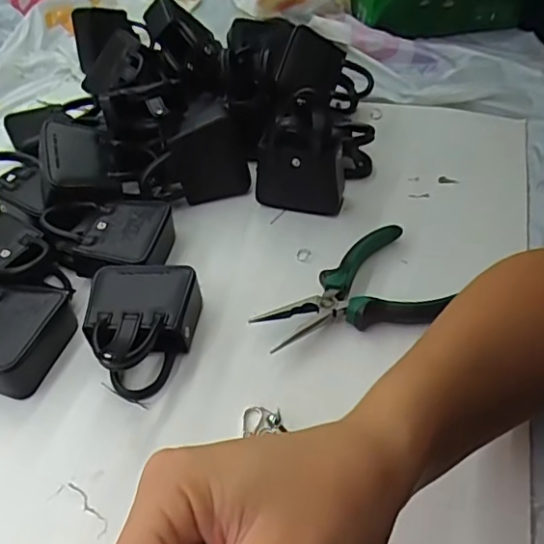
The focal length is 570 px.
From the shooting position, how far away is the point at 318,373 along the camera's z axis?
1.302ft

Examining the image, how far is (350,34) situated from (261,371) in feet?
1.769

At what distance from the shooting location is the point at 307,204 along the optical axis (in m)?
0.512

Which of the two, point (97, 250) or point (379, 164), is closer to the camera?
point (97, 250)

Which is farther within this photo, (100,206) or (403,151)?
(403,151)

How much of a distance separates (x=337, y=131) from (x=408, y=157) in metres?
0.079

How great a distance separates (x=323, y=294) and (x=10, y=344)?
0.725 ft

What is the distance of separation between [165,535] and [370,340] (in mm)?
267

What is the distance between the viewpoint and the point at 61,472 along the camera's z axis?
35.2 cm

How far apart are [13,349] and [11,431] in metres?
0.054

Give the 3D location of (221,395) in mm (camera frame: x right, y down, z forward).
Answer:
(-34, 84, 388)

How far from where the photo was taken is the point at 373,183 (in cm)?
54.7

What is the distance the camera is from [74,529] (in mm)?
327

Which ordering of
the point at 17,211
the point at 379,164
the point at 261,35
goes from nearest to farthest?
the point at 17,211, the point at 379,164, the point at 261,35

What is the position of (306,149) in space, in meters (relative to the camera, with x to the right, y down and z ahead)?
(0.028, -0.102, 0.470)

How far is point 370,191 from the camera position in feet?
1.778

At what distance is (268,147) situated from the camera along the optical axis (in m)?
0.487

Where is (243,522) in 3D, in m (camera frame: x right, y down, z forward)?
(-0.009, 0.076, 0.173)

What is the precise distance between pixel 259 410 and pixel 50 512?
0.138 meters

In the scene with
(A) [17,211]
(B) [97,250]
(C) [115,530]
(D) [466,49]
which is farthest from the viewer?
(D) [466,49]

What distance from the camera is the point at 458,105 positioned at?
2.061ft

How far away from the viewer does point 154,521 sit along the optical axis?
0.171 m

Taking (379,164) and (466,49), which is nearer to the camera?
(379,164)
